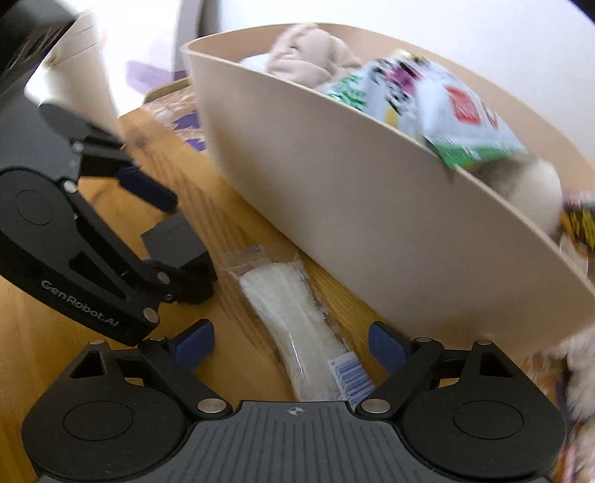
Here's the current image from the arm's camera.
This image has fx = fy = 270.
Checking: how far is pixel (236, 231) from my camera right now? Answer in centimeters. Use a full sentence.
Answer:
The z-distance from the camera to pixel (236, 231) is 19.4 centimeters.
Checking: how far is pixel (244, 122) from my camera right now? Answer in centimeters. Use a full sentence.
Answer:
The z-distance from the camera to pixel (244, 122) is 14.4 centimeters.
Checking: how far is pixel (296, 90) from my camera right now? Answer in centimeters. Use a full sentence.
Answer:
The z-distance from the camera to pixel (296, 90) is 10.1 centimeters.
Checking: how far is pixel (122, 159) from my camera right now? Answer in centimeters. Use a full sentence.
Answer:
The z-distance from the camera to pixel (122, 159) is 16.0 centimeters.
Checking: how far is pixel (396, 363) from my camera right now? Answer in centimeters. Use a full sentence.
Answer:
The z-distance from the camera to pixel (396, 363) is 9.7 centimeters.
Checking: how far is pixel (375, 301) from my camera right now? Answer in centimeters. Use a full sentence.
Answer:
The z-distance from the camera to pixel (375, 301) is 15.8 centimeters.
